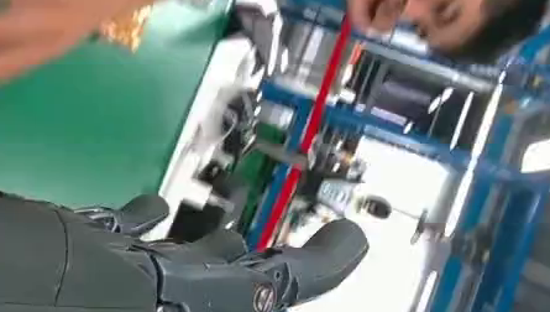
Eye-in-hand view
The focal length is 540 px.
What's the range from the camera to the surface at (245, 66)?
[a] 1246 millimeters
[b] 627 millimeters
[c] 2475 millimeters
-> [a]
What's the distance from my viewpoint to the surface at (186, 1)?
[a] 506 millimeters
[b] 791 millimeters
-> [b]
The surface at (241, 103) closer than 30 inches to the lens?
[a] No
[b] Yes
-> [a]
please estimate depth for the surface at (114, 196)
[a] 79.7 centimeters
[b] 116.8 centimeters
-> [a]
